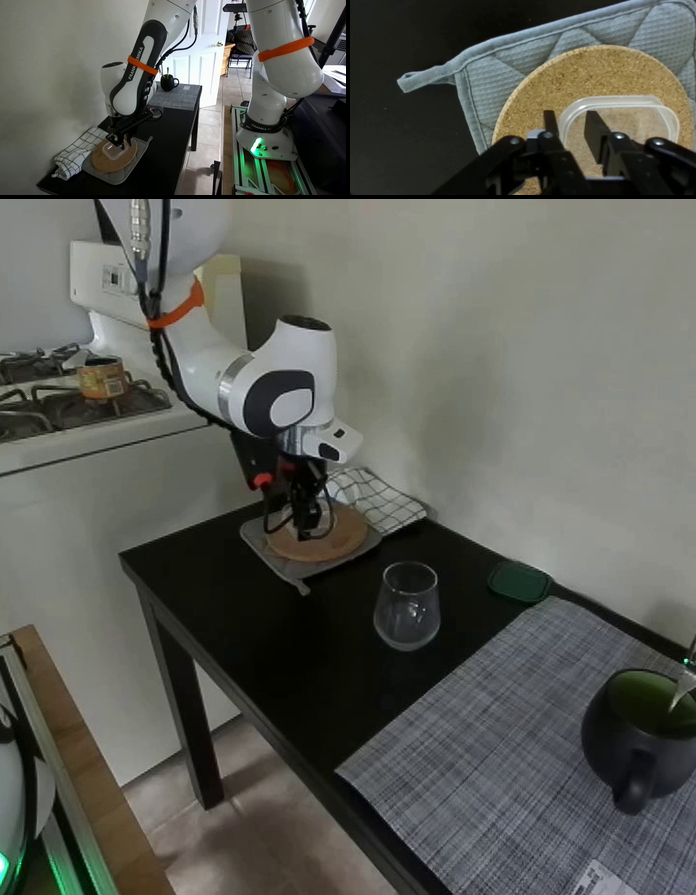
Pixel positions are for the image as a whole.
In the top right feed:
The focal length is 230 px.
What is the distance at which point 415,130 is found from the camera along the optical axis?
0.191 meters

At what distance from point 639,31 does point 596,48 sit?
0.137ft

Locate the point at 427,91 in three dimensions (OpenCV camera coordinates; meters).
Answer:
(-0.075, -0.005, 0.183)

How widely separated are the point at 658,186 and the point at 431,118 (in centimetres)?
16.6

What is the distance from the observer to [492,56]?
0.176 m

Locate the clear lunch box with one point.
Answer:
(623, 124)

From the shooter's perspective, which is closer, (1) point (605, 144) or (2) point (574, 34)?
(1) point (605, 144)

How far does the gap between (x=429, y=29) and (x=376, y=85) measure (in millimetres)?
59

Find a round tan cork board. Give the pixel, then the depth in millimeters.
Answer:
[592, 71], 177 millimeters

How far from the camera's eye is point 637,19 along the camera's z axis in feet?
0.594

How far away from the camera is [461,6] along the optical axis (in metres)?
0.167

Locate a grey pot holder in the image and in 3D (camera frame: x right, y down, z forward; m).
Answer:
[501,81], at (-0.016, -0.013, 0.180)

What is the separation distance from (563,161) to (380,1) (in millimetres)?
160

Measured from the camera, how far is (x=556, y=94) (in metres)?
0.178

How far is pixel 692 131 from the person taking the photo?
0.202 metres

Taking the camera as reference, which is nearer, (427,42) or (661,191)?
(661,191)

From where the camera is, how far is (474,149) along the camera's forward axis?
0.204 metres

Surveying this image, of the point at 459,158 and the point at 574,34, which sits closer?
the point at 574,34

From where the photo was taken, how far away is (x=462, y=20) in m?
0.170

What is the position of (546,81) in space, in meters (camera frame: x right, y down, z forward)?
(0.018, -0.012, 0.175)
